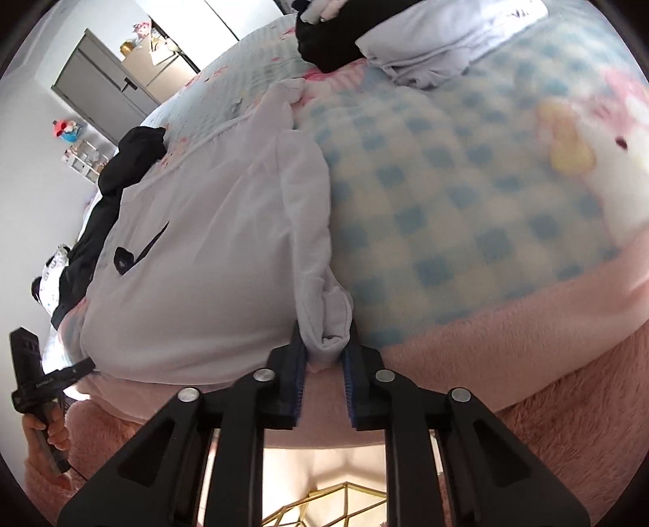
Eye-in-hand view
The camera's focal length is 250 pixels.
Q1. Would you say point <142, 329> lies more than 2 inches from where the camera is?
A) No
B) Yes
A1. B) Yes

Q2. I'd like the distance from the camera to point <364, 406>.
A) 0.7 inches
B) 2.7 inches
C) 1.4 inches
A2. B) 2.7 inches

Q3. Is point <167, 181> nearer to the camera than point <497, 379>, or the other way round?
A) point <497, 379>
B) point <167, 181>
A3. A) point <497, 379>

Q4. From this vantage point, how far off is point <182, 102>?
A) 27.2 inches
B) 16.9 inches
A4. A) 27.2 inches

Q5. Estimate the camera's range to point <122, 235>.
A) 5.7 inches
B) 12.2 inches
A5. B) 12.2 inches

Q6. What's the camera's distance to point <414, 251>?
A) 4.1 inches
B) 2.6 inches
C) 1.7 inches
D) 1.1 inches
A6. A) 4.1 inches

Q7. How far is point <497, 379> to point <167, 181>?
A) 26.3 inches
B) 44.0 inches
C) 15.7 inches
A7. C) 15.7 inches

